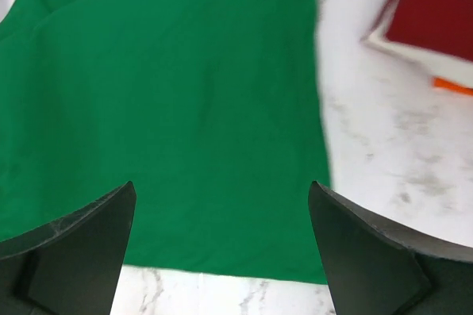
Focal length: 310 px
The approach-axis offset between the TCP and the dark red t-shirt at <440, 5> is 168 mm.
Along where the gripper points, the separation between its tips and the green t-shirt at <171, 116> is 226 mm.
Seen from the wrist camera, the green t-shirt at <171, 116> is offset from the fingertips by 69 mm to the left.
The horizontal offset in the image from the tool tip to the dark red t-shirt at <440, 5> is 179 mm to the right.
